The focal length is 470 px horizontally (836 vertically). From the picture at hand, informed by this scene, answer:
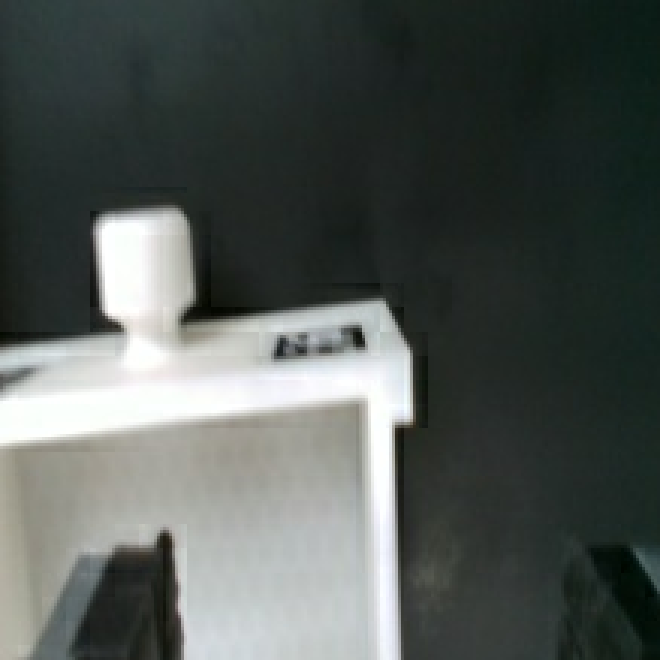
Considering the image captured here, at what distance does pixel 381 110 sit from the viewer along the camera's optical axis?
119 millimetres

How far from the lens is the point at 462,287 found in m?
0.123

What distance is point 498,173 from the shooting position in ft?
0.390

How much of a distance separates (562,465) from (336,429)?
61 millimetres

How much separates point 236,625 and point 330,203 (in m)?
0.072

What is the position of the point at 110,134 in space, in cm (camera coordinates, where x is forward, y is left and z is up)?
(11.8, 5.4, 2.7)

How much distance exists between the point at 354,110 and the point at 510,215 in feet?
0.139

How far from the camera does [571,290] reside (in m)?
0.122

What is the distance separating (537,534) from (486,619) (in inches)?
0.79

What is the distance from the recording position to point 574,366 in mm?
124

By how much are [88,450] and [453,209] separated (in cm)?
10.3

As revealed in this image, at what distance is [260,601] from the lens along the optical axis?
0.135 metres

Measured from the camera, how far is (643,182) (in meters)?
0.122

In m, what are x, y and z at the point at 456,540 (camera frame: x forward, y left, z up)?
(0.133, -0.035, -0.033)

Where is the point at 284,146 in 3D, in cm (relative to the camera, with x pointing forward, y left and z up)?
(12.0, 1.1, 2.6)

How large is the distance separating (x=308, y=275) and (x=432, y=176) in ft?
0.114

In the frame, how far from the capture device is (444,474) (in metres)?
0.130

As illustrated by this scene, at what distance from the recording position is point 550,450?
0.127 m
